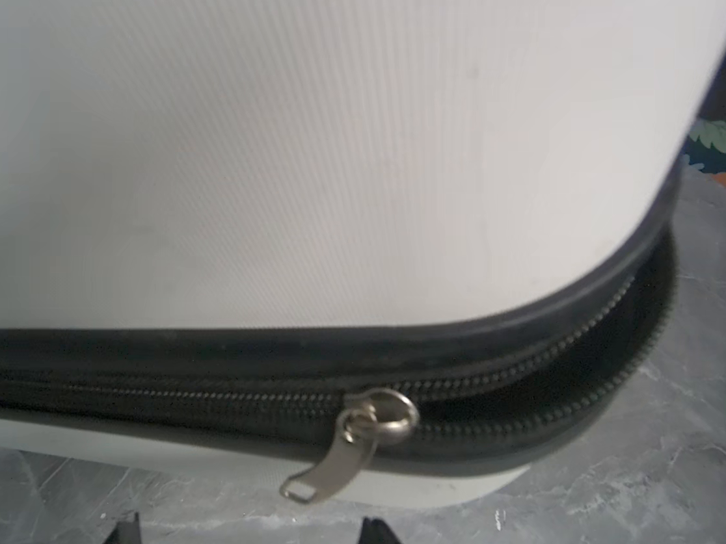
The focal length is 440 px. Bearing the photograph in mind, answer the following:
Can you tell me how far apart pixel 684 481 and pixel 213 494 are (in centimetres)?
36.4

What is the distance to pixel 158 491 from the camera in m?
0.271

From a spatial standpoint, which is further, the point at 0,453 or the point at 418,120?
the point at 0,453

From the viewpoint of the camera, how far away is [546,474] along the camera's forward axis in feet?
1.211

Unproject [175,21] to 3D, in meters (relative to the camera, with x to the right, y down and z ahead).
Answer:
(-0.025, -0.031, 0.055)

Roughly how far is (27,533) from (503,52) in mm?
342

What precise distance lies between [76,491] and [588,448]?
390 mm

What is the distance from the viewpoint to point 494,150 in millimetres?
69

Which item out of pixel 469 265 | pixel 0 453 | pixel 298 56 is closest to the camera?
pixel 298 56

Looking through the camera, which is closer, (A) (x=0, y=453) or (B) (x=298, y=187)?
(B) (x=298, y=187)

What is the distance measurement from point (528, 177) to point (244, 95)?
42 millimetres

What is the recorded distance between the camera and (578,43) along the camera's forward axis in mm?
63

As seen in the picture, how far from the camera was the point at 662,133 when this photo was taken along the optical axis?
77 mm

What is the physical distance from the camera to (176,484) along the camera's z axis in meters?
0.277

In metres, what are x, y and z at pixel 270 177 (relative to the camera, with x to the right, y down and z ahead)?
(-0.015, -0.013, 0.065)

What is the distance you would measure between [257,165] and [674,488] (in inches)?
17.59

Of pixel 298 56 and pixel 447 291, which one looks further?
pixel 447 291

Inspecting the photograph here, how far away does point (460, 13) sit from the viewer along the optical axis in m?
0.058

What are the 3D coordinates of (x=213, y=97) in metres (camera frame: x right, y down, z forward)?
(-0.022, -0.023, 0.060)

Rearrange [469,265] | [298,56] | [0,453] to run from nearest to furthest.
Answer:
[298,56] → [469,265] → [0,453]

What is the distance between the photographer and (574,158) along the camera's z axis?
0.072m

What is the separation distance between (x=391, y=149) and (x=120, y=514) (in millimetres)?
303

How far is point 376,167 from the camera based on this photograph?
0.067 metres
